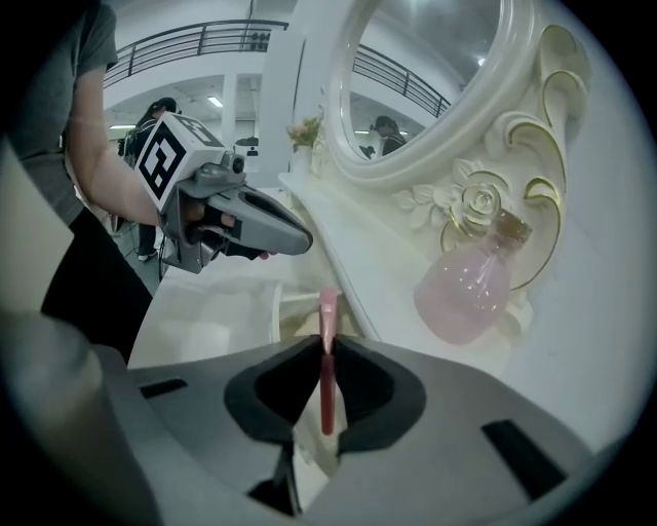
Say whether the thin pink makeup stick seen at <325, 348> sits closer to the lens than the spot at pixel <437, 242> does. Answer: Yes.
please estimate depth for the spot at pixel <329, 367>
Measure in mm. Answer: 100 mm.
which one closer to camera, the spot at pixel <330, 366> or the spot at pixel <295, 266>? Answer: The spot at pixel <330, 366>.
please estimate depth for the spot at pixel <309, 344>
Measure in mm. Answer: 94 mm.
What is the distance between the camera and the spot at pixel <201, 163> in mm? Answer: 107 mm.
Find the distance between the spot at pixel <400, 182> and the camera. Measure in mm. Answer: 209 mm.
